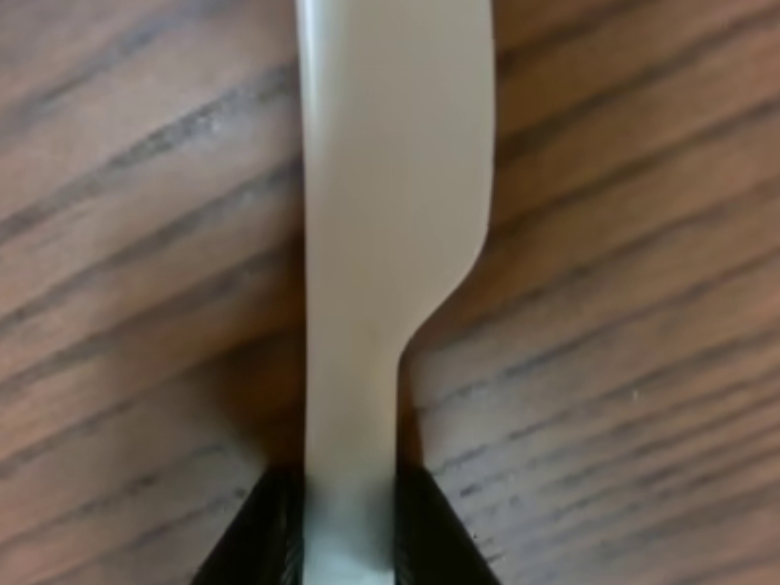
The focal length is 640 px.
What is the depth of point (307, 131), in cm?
7.5
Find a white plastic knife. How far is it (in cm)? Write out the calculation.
Position in the image: (389, 188)
Edge pixels: (307, 265), (473, 263)
Size in pixels = sqrt((473 - 307)^2 + (265 - 263)^2) = 166 px
Actual size: about 2.1 cm
Depth = focal length * actual size / size in pixels = 640 * 2.1 / 166 = 8.1 cm
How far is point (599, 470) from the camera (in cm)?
9.4
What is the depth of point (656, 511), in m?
0.097
